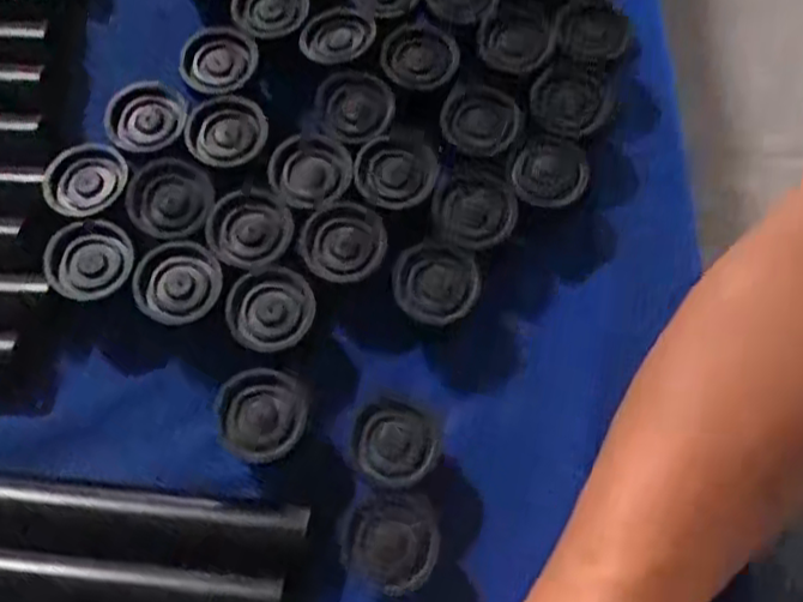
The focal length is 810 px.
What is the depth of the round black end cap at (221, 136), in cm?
34.4
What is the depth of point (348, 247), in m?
0.327
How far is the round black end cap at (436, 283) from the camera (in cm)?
33.0
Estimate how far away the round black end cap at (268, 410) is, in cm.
30.8
